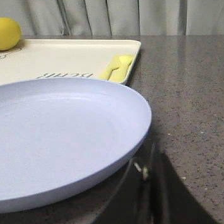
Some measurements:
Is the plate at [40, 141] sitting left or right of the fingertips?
Left, no doubt.
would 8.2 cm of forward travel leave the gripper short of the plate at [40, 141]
Yep.
